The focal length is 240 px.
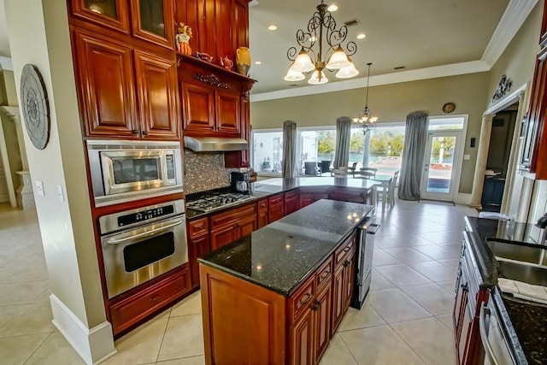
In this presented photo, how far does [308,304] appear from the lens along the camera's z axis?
1309 millimetres

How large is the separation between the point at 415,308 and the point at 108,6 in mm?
3645

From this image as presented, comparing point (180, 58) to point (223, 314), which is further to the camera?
point (180, 58)

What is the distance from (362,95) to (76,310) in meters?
7.91

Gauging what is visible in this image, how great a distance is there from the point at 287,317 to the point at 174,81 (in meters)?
2.11

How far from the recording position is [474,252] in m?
1.52

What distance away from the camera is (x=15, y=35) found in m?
1.74

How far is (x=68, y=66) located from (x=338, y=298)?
2.45m

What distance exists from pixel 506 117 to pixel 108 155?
8.20 meters

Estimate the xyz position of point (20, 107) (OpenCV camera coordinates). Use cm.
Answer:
(-195, -58, 185)

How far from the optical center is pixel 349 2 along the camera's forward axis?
3.40m

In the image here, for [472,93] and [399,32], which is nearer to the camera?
[399,32]

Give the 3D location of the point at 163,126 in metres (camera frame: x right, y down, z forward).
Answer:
(-0.97, -0.49, 2.12)

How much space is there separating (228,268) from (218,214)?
1378mm

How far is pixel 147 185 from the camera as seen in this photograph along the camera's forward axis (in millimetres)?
1992

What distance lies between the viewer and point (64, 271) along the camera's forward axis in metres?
1.86

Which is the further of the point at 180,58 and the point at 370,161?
the point at 370,161

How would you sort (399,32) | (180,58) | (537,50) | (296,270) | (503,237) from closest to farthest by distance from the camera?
(296,270)
(503,237)
(180,58)
(537,50)
(399,32)

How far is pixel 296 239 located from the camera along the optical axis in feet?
5.48

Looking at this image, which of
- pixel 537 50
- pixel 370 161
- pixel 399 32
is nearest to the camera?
pixel 537 50

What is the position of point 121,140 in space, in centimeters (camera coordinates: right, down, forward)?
(-115, -32, 182)

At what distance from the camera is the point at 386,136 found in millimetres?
7414

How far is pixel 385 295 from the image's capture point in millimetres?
2566
